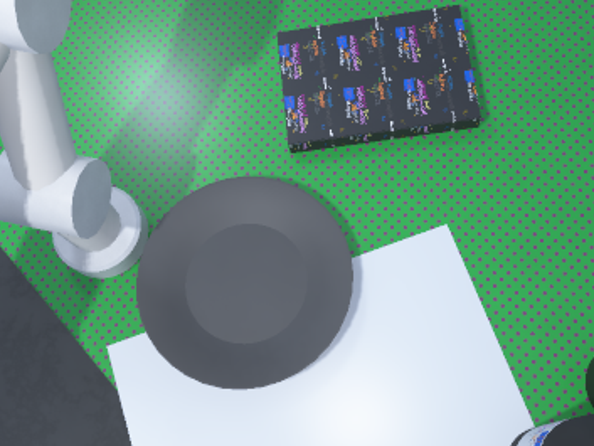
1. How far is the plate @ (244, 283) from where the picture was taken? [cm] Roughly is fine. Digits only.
77
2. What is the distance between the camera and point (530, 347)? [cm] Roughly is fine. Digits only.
72
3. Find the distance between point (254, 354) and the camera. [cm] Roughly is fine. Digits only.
74
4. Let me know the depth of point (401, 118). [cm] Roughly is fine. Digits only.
79
